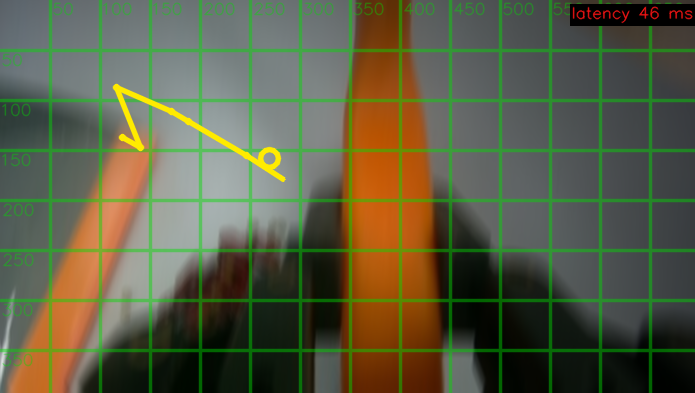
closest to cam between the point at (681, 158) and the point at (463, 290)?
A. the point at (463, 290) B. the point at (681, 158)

A

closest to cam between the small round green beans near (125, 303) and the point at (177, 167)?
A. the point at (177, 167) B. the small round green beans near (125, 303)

B

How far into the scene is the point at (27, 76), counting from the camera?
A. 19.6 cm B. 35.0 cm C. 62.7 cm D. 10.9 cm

A

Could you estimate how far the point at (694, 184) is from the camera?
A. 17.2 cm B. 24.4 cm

A

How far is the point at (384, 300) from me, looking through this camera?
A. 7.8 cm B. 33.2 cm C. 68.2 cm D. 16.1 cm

A

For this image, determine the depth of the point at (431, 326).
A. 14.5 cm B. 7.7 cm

B

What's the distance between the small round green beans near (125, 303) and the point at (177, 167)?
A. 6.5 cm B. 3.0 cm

A

